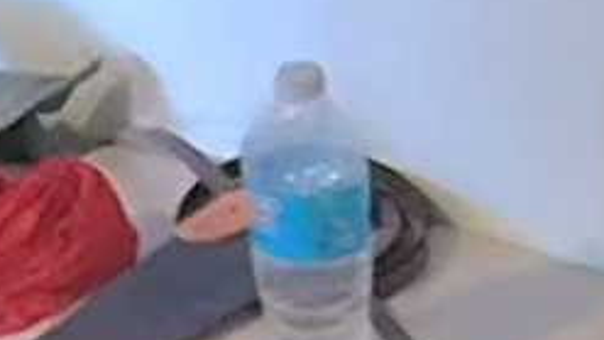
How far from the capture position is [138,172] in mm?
1358

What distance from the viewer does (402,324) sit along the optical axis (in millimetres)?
1073

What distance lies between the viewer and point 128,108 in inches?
54.72

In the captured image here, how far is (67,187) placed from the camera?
1.120 m

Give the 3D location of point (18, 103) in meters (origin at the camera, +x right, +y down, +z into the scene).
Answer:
(-0.263, -0.061, 1.329)

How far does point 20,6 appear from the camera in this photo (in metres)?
1.460

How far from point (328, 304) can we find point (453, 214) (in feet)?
0.884

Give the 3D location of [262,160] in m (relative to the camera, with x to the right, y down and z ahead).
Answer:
(-0.026, -0.006, 0.933)

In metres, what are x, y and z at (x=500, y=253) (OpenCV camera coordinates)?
(0.168, 0.071, 1.188)

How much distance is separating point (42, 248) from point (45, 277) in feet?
0.076

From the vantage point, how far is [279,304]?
947 mm

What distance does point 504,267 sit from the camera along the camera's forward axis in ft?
3.828

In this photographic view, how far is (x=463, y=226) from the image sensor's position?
3.939 feet

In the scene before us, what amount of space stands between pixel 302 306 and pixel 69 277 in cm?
24.8

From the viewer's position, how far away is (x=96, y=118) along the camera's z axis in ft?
4.657
